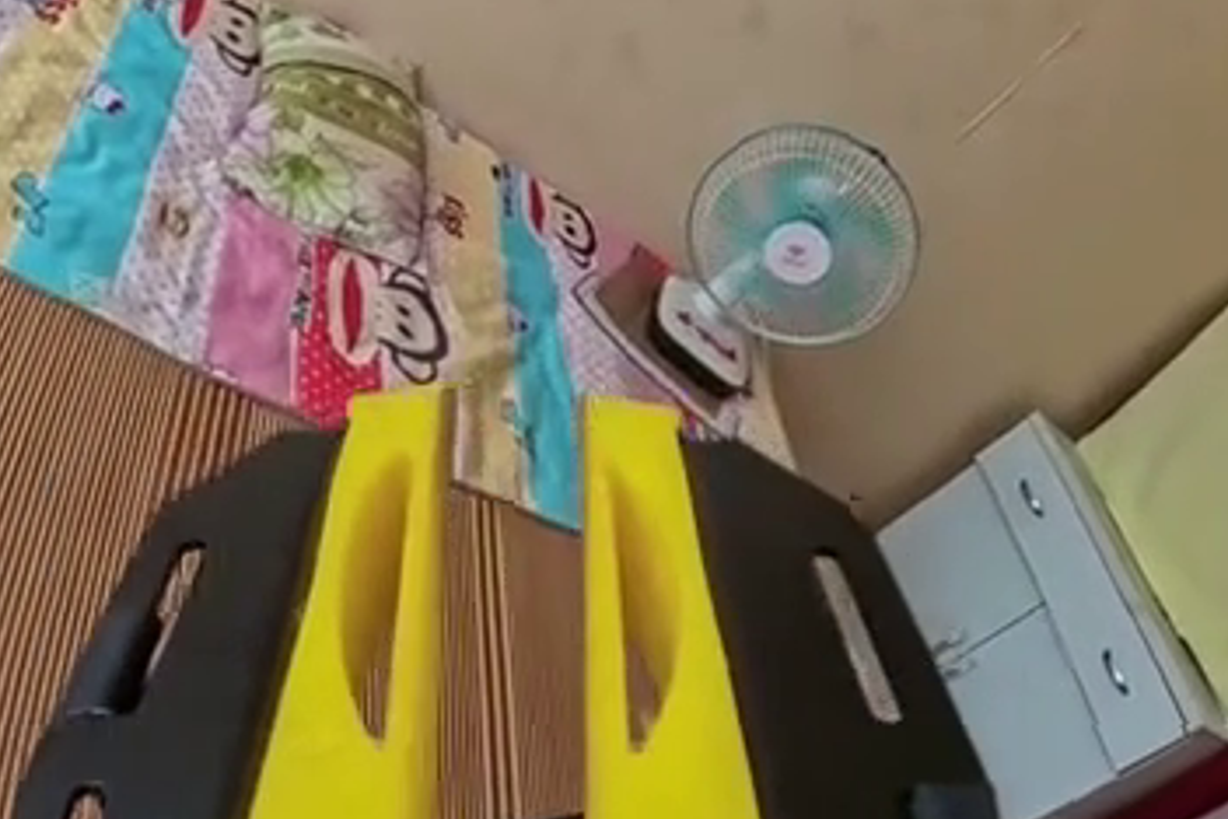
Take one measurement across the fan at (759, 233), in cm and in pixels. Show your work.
True size ~ 39.7 cm
Opposite edges: (704, 177), (859, 333)
Size in pixels = sqrt((859 - 704)**2 + (333 - 177)**2) = 220 px
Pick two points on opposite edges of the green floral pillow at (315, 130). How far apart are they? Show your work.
True size ~ 28.4 cm
Opposite edges: (247, 112), (422, 160)
Size in pixels = sqrt((422 - 247)**2 + (160 - 112)**2) = 181 px
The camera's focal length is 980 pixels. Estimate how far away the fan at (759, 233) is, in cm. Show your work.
Depth = focal length * true size / size in pixels = 980 * 39.7 / 220 = 176.8 cm
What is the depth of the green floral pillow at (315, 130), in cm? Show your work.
Depth = focal length * true size / size in pixels = 980 * 28.4 / 181 = 153.8 cm
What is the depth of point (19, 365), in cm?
88.4
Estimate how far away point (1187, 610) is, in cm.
213.2
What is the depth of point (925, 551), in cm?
262.9
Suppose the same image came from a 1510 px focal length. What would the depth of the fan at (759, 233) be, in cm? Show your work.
Depth = focal length * true size / size in pixels = 1510 * 39.7 / 220 = 272.5 cm
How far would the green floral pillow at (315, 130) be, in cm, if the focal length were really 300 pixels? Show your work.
Depth = focal length * true size / size in pixels = 300 * 28.4 / 181 = 47.1 cm
